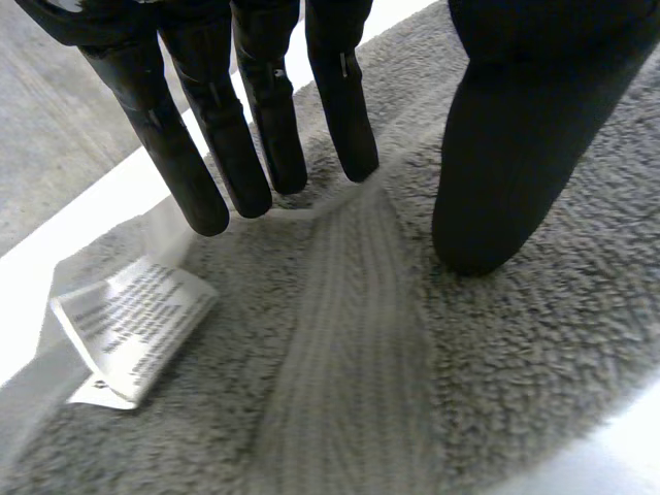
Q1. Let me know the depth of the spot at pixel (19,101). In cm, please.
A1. 44.3

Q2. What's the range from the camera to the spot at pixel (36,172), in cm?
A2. 46.1

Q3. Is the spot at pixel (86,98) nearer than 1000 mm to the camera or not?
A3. Yes.

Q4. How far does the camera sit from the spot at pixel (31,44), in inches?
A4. 17.6

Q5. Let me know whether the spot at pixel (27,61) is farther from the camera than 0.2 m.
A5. Yes.

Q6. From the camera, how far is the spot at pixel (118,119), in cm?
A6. 52.0

